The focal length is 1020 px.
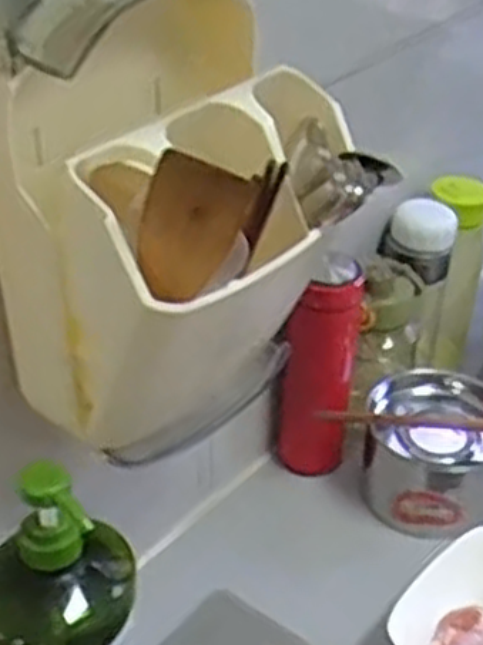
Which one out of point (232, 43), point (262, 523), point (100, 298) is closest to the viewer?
point (100, 298)

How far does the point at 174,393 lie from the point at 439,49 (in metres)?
0.93

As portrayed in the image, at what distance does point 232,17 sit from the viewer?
0.68 metres

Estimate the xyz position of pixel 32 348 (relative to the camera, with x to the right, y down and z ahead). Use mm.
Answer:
(-129, 17, 652)

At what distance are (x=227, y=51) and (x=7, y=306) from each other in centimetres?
21.9

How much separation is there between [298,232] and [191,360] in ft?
0.35

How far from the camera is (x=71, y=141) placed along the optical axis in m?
0.65

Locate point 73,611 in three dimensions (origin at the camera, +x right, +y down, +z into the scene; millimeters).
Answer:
(-106, 183, 648)

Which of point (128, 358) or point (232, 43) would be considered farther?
point (232, 43)

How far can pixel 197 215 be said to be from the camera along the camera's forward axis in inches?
20.32

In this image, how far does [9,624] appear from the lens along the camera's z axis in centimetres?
64.6

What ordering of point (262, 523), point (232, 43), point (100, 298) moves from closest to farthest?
point (100, 298), point (232, 43), point (262, 523)

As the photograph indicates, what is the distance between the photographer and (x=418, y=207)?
3.367 feet

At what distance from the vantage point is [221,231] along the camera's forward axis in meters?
0.52

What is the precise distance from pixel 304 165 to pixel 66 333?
6.86 inches

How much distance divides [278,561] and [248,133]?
0.46 meters

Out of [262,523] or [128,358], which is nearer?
[128,358]

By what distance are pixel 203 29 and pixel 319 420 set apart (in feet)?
1.30

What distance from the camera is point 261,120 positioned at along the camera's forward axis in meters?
0.62

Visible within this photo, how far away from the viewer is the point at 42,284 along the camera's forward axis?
0.61 metres

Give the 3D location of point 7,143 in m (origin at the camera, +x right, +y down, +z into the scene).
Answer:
(-0.121, -0.093, 0.556)

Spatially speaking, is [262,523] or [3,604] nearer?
[3,604]

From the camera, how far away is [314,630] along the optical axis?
2.850 feet
